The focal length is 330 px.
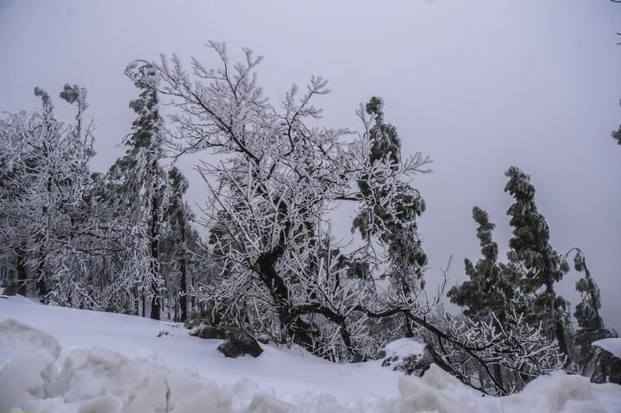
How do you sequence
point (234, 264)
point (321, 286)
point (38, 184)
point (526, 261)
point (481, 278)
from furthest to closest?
point (481, 278) → point (526, 261) → point (38, 184) → point (234, 264) → point (321, 286)

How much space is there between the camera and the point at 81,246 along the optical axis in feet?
42.3

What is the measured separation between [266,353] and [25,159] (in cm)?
1295

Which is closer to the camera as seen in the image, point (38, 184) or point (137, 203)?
point (38, 184)

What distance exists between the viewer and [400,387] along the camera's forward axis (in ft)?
5.88

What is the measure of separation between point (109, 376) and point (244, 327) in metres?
3.77

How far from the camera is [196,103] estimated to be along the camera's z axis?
4.74 meters

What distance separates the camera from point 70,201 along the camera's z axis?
1194 cm

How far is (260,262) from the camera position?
4469 millimetres

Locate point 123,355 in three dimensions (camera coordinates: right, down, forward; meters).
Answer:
(-1.30, 1.04, 2.28)

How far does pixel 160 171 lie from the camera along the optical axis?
15.2 metres

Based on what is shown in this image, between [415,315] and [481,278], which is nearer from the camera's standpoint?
[415,315]

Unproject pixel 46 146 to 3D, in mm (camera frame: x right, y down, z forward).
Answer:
(-9360, -2138, 11570)

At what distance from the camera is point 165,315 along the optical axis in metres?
51.9

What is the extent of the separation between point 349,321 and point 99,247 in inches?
484

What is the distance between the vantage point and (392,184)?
17.9ft

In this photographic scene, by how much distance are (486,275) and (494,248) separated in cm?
187

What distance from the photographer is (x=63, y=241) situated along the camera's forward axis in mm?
11406

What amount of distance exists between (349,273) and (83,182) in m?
10.4

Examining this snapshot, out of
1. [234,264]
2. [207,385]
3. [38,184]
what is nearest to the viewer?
[207,385]

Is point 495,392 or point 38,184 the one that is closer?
point 495,392

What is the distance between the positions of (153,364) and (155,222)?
47.3 feet

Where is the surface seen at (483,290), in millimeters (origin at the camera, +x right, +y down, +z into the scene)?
(9633, 4660, 18203)
